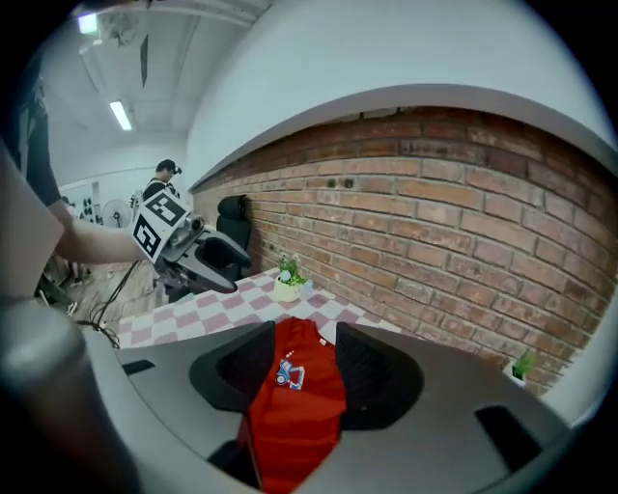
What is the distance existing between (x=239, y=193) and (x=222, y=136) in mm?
460

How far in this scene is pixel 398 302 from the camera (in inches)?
16.53

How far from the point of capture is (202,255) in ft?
0.767

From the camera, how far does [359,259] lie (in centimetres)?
49.4

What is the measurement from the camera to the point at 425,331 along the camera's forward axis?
0.361 m

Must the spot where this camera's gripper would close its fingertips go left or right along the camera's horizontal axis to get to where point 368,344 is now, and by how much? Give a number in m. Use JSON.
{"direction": "right", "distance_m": 0.036}

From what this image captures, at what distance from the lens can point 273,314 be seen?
1.577 ft

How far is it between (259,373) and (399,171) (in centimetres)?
50.6

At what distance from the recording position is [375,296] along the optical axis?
47.7 cm

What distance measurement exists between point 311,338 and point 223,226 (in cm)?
103.9

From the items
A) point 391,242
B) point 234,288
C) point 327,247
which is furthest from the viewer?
point 327,247

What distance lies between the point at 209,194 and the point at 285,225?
1802mm

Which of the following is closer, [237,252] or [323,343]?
[237,252]

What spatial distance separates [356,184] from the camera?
1.454ft

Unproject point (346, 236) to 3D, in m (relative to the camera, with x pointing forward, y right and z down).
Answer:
(0.515, 0.146, -0.054)

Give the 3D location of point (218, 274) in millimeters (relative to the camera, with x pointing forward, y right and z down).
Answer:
(202, -133, 35)

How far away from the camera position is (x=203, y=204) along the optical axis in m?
2.182

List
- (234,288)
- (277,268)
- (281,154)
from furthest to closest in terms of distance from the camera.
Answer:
(277,268) > (281,154) > (234,288)

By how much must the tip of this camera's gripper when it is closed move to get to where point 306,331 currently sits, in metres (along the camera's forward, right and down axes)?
(0.290, 0.009, 0.181)

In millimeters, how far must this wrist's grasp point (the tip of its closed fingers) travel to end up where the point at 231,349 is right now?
57

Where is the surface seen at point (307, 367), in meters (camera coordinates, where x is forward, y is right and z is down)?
(0.306, 0.005, 0.287)

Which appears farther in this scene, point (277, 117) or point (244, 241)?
point (244, 241)

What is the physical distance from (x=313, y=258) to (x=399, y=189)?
42.8cm

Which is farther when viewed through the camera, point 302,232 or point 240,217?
point 240,217

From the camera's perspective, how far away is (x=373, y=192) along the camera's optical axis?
41.3cm

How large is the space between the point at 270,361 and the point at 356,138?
1.916 feet

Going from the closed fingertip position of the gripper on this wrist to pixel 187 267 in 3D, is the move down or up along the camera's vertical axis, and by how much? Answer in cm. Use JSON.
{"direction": "up", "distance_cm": 3.0}
